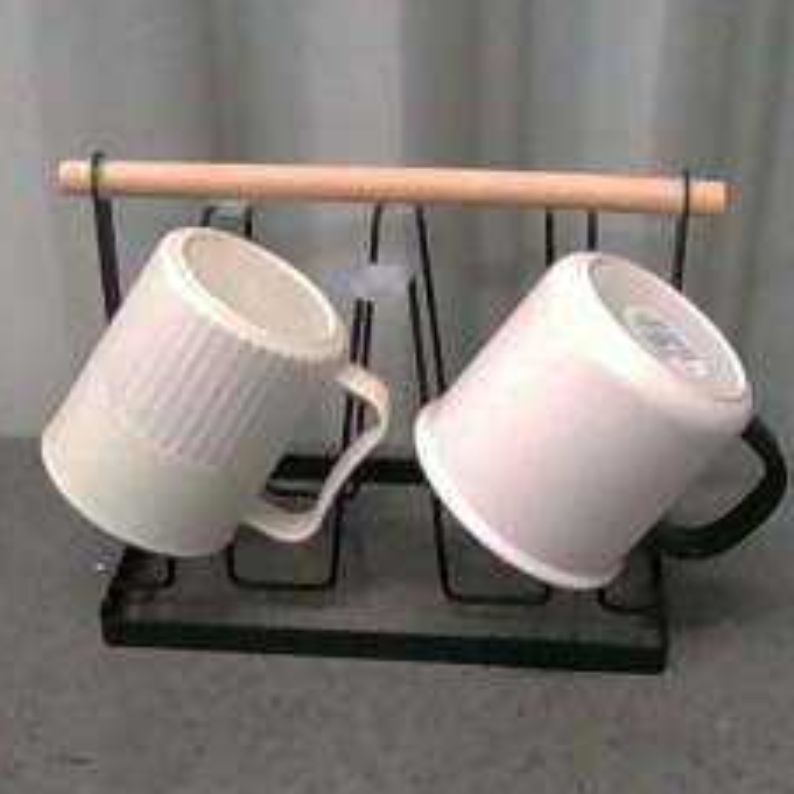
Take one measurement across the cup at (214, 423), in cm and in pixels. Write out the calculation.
Physical size: about 11.6 cm
Endpoints: (134, 545), (310, 280)
Size in pixels = sqrt((310 - 134)^2 + (545 - 280)^2) = 318 px
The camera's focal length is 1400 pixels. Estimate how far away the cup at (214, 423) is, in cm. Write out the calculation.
Depth = focal length * physical size / size in pixels = 1400 * 11.6 / 318 = 51.1 cm
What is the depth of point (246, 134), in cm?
64.9
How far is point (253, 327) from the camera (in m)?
0.469
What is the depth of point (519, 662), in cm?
54.6
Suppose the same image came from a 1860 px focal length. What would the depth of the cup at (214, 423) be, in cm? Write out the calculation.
Depth = focal length * physical size / size in pixels = 1860 * 11.6 / 318 = 67.8 cm
